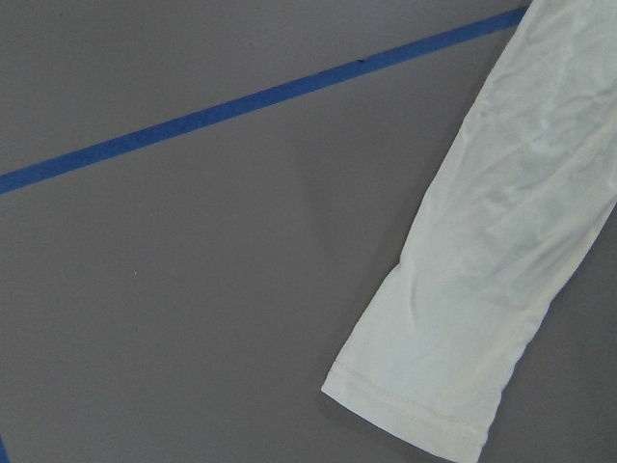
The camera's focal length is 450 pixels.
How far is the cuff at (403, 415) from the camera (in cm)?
21.9
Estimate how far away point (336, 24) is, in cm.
22.9
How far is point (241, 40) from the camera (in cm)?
22.0
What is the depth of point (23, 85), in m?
0.20
